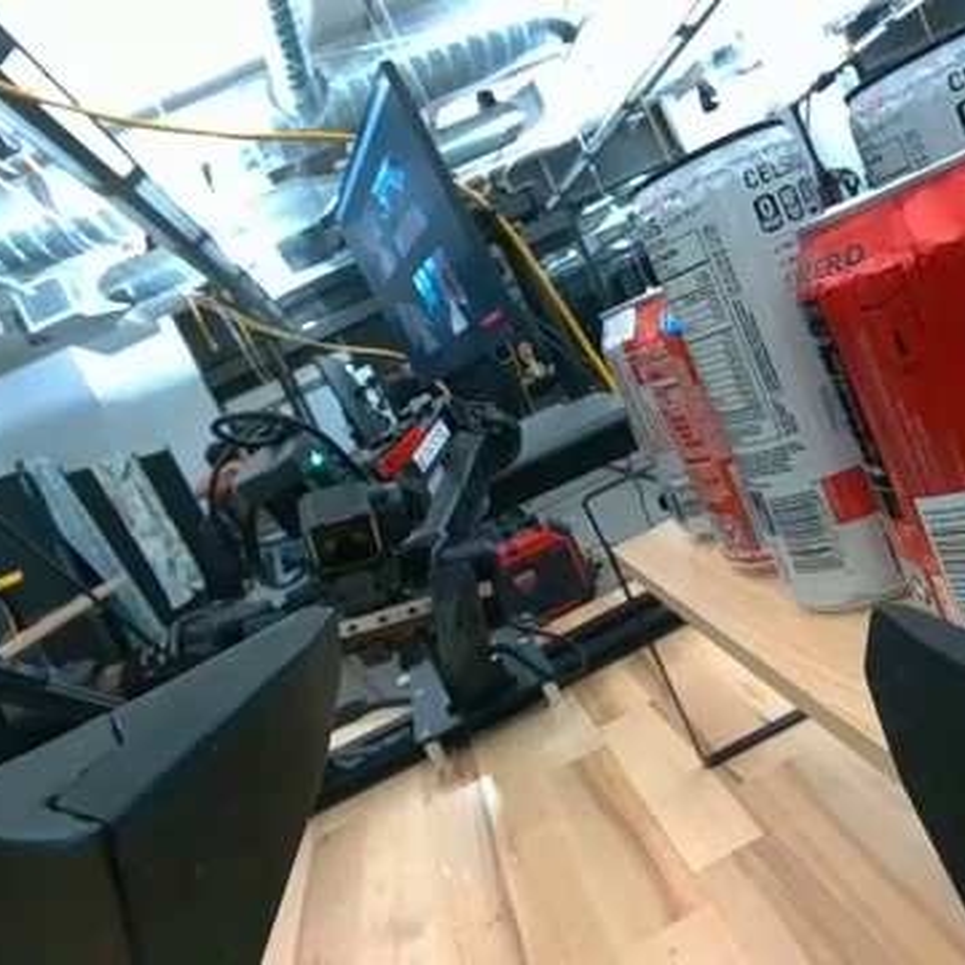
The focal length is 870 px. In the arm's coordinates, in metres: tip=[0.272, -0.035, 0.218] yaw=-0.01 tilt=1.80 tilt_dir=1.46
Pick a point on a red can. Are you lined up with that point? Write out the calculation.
Red can: at (947, 290)
Going straight down, the gripper lands: below the image
Offset right in the image ≈ 0.097 m
Offset up in the image ≈ 0.091 m
Image right, in the arm's axes = (cos(yaw), sin(yaw)) = (cos(-0.01), sin(-0.01)) = (1.000, -0.010)
Image up, in the arm's axes = (-sin(yaw), cos(yaw)) = (0.010, 1.000)
Move = offset right · image right + offset up · image up = 0.097 · (1.000, -0.010) + 0.091 · (0.010, 1.000) = (0.098, 0.090) m
New position = tip + move = (0.272, -0.035) + (0.098, 0.090) = (0.370, 0.055) m
Length of the move = √(0.098² + 0.090²) = 0.133 m
Lined up (within 0.02 m)? 0.133 ≥ 0.02, so no
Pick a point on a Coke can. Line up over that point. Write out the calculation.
Coke can: at (719, 210)
Going straight down, the gripper lands: below the image
Offset right in the image ≈ 0.073 m
Offset up in the image ≈ 0.149 m
Image right, in the arm's axes = (cos(yaw), sin(yaw)) = (cos(-0.01), sin(-0.01)) = (1.000, -0.010)
Image up, in the arm's axes = (-sin(yaw), cos(yaw)) = (0.010, 1.000)
Move = offset right · image right + offset up · image up = 0.073 · (1.000, -0.010) + 0.149 · (0.010, 1.000) = (0.074, 0.148) m
New position = tip + move = (0.272, -0.035) + (0.074, 0.148) = (0.346, 0.113) m
Length of the move = √(0.074² + 0.148²) = 0.165 m
Lined up to begin with (within 0.02 m)? 0.165 ≥ 0.02, so no
